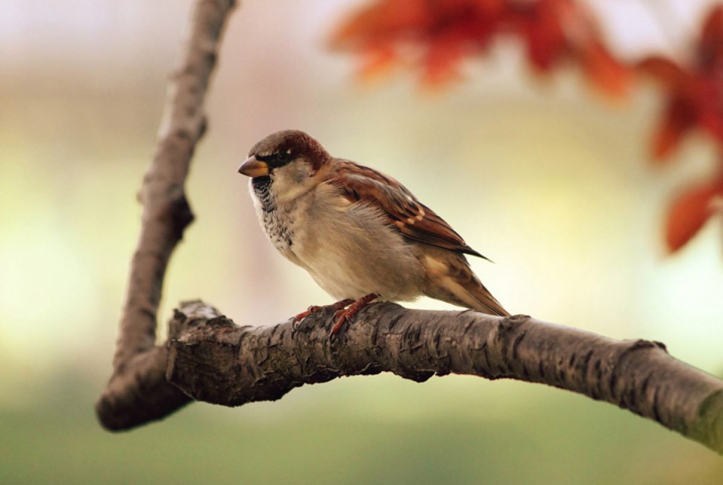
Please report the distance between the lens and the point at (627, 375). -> The depth is 0.399 m.
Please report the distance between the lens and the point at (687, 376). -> The depth is 0.388 m.
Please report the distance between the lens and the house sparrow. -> The depth is 0.595 m.
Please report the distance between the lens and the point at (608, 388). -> The depth is 0.403 m.
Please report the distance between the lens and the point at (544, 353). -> The depth is 0.417 m.
